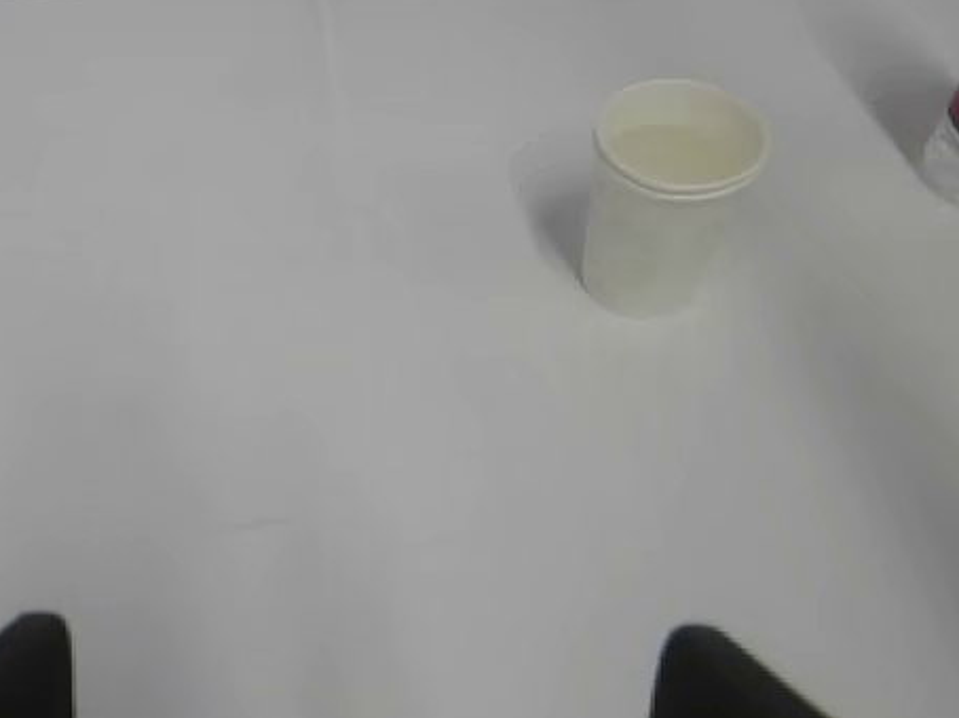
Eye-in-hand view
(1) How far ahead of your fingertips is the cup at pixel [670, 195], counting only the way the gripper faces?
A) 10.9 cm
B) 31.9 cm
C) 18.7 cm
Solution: B
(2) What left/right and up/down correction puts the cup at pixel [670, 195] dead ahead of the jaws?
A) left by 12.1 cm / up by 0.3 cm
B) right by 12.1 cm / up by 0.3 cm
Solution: B
